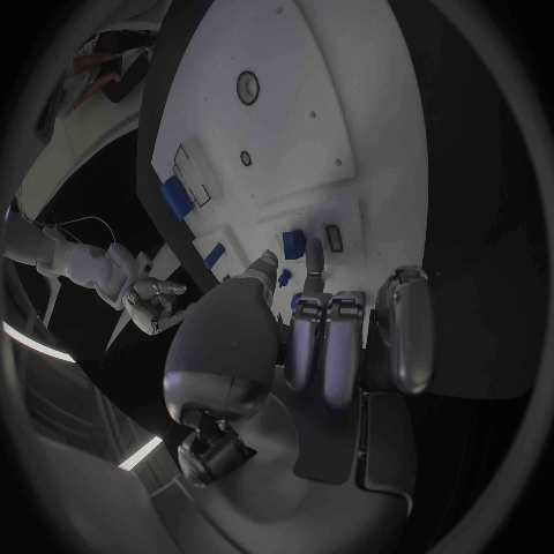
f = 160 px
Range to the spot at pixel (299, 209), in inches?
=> That's 5.5in.
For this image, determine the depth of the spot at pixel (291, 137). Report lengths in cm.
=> Depth: 9.5cm.
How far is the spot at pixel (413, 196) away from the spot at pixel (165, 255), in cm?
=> ~154.3cm
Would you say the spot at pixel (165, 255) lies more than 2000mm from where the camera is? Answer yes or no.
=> no
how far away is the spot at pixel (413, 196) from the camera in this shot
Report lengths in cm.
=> Maybe 7.8cm.
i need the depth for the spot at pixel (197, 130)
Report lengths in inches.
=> It's roughly 5.4in from the lens.
